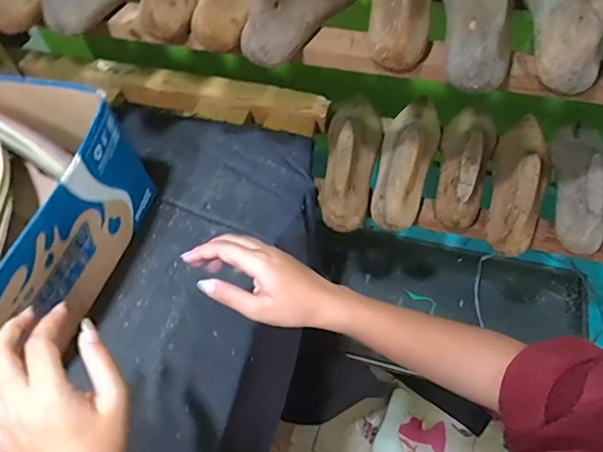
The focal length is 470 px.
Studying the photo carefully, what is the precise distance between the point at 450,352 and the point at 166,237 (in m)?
0.37

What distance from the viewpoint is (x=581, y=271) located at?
2.770ft

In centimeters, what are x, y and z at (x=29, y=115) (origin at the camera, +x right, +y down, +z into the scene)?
(-32.3, -13.2, 56.0)

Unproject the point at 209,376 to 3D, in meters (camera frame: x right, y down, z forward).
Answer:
(-0.097, 0.161, 0.499)

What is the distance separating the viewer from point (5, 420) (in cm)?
29.5

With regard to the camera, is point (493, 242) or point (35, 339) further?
point (493, 242)

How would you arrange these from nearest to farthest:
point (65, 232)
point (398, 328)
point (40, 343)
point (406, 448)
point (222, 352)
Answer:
point (40, 343) → point (398, 328) → point (65, 232) → point (222, 352) → point (406, 448)

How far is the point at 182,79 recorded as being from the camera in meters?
0.75

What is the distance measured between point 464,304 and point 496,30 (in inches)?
21.21

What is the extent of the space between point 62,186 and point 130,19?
20.5 cm

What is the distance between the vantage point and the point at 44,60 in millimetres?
830

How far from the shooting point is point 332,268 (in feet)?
2.79

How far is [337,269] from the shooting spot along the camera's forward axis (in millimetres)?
854

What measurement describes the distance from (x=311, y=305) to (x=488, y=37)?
0.856ft

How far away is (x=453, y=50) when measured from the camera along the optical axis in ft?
1.35

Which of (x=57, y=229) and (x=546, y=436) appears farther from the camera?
(x=57, y=229)

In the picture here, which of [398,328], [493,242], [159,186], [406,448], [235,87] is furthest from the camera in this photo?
[406,448]

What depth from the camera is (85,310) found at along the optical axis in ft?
1.77

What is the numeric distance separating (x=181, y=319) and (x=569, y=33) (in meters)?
0.47

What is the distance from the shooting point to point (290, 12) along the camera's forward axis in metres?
0.44

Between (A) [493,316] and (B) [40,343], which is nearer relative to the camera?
(B) [40,343]

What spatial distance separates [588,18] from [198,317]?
0.47m

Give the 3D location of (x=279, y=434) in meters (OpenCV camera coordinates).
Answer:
(-0.061, 0.583, 1.309)
